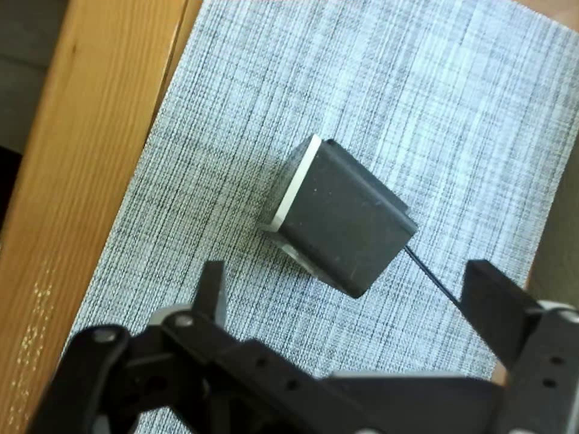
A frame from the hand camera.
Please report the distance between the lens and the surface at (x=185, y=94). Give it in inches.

12.9

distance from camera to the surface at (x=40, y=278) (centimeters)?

31.0

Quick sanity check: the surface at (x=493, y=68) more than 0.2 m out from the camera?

Yes

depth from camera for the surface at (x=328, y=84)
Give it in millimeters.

347

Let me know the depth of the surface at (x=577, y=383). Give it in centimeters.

8.8

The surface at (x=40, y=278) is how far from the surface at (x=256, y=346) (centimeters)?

27.4

